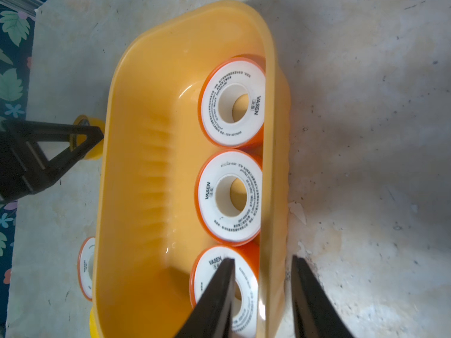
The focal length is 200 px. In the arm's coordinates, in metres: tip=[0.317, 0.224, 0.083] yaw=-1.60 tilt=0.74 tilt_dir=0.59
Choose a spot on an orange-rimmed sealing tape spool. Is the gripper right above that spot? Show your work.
Orange-rimmed sealing tape spool: pixel (230, 221)
Going straight down, the gripper lands at: (264, 263)
Gap right in the image ≈ -0.045 m
Gap up in the image ≈ 0.010 m
Image right, in the arm's axes = (cos(yaw), sin(yaw)) = (cos(-1.60), sin(-1.60)) = (-0.029, -1.000)
Image up, in the arm's axes = (-sin(yaw), cos(yaw)) = (1.000, -0.029)
Move = gap right × image right + gap up × image up = -0.045 × (-0.029, -1.000) + 0.010 × (1.000, -0.029) = (0.011, 0.045) m
New position = tip + move = (0.317, 0.224) + (0.011, 0.045) = (0.328, 0.269) m
Distance to move = √(0.011² + 0.045²) = 0.046 m
Lined up (within 0.02 m)? 0.046 ≥ 0.02, so no
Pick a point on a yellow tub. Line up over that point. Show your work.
Yellow tub: pixel (151, 238)
Going straight down, the gripper lands at: (264, 263)
Gap right in the image ≈ -0.141 m
Gap up in the image ≈ -0.015 m (measured parallel to the ground, though from here the point appears above the landing spot)
Image right, in the arm's axes = (cos(yaw), sin(yaw)) = (cos(-1.60), sin(-1.60)) = (-0.029, -1.000)
Image up, in the arm's axes = (-sin(yaw), cos(yaw)) = (1.000, -0.029)
Move = gap right × image right + gap up × image up = -0.141 × (-0.029, -1.000) + (-0.015) × (1.000, -0.029) = (-0.011, 0.141) m
New position = tip + move = (0.317, 0.224) + (-0.011, 0.141) = (0.306, 0.365) m
Distance to move = √((-0.011)² + 0.141²) = 0.141 m
Lined up to begin with (within 0.02 m)? 0.141 ≥ 0.02, so no
